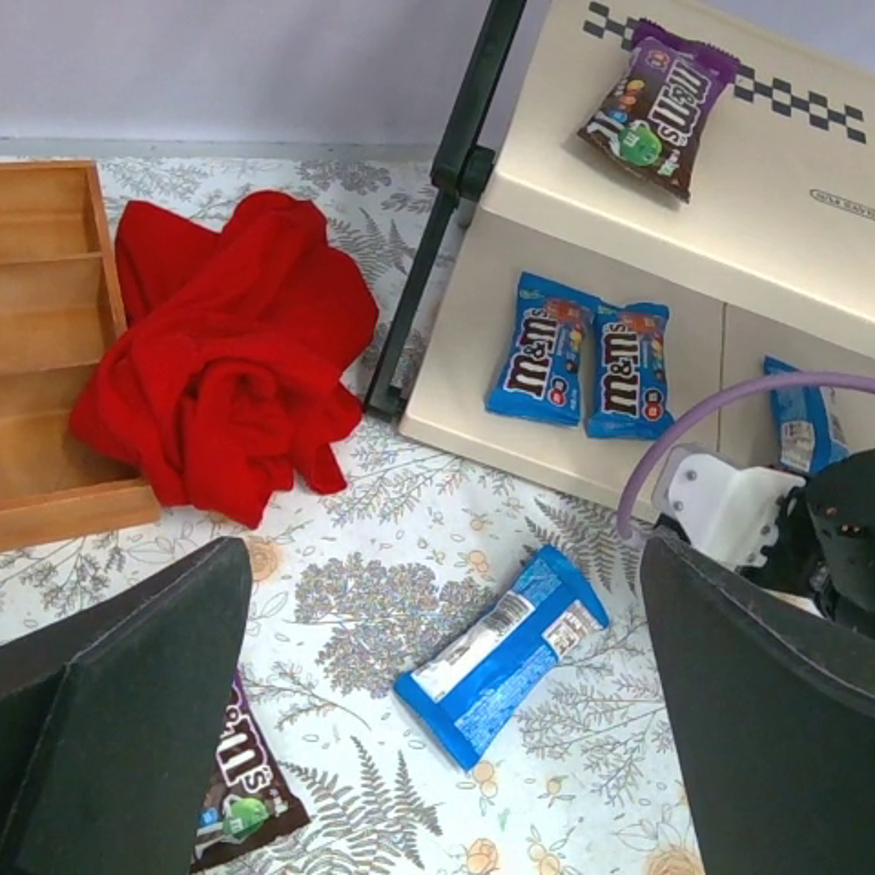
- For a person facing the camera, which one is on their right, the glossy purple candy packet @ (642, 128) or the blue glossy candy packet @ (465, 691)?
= the blue glossy candy packet
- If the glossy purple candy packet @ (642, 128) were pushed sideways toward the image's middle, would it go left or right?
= left
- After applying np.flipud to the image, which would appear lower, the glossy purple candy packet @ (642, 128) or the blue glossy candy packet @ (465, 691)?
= the glossy purple candy packet
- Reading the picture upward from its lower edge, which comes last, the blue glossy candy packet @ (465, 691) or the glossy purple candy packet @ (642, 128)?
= the glossy purple candy packet
